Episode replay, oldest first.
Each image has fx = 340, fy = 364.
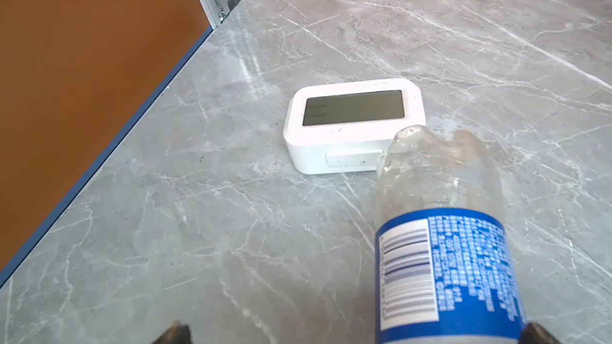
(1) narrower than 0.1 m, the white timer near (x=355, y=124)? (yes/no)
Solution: yes
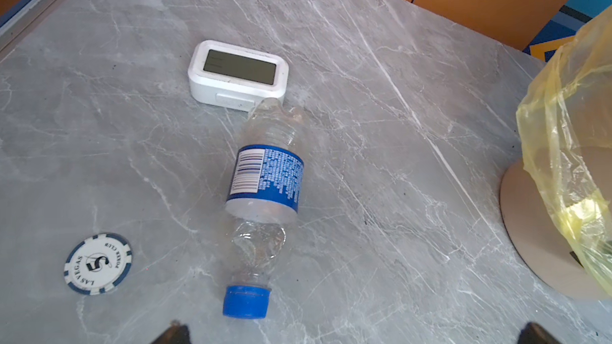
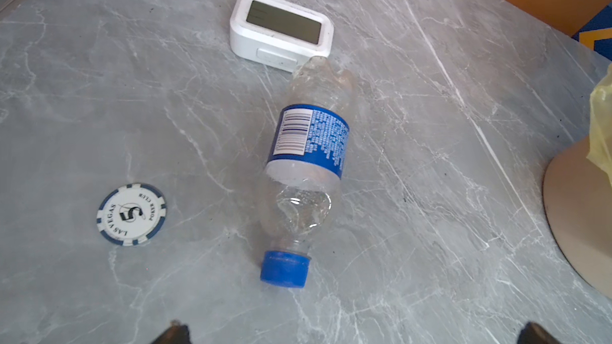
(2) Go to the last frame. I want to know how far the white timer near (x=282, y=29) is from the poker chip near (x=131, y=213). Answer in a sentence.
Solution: I get 0.180 m.
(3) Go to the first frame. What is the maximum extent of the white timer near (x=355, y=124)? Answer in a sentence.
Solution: It's 0.088 m long.
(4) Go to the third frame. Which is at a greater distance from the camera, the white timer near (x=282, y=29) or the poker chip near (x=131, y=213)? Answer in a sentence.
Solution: The white timer is the more distant one.
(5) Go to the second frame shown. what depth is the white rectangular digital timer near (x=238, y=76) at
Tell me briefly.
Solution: About 0.323 m from the camera.
